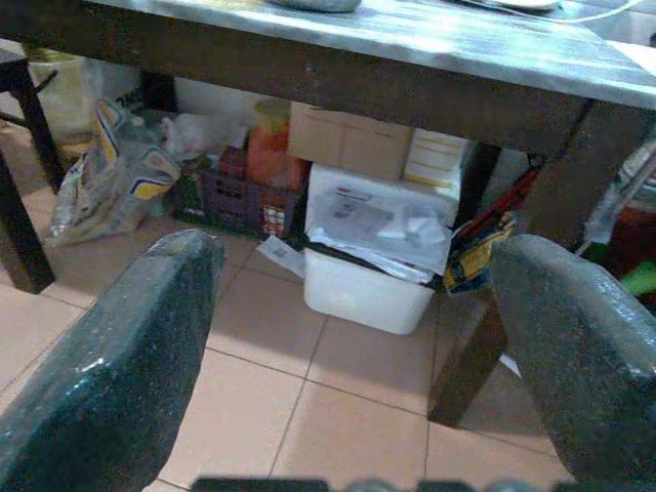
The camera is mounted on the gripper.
<question>How far does the point at (530, 442) lie from the point of view of this shot?</question>
<answer>~0.865 metres</answer>
<question>Depth-wise, which is further back, the point at (412, 169) or the point at (608, 387)?</question>
<answer>the point at (412, 169)</answer>
<question>How far away from the viewer does the point at (294, 133) sit?</question>
<answer>~1.047 metres</answer>
<question>Judging by depth only, is the point at (618, 404) nearer to the viewer than the point at (546, 112)? (yes/no)</question>
<answer>yes</answer>
<question>How far into the scene is the point at (504, 243), counting from the camera?</question>
<answer>~0.102 metres</answer>
